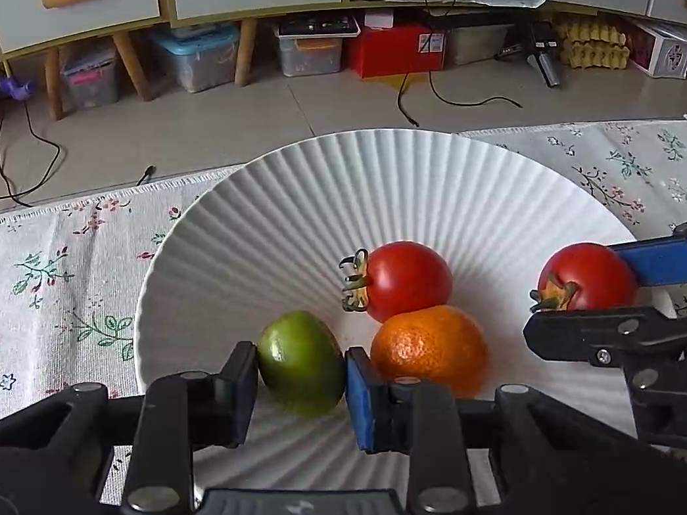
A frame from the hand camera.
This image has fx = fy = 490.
Question: the green fruit, width
Use a full sentence.
Answer: The span of the green fruit from edge to edge is 1.0 in.

Question: Please identify which of the white ribbed plate and the green fruit is nearest the camera. Use a full sentence.
Answer: The nearer to the camera, of the white ribbed plate and the green fruit, is the green fruit.

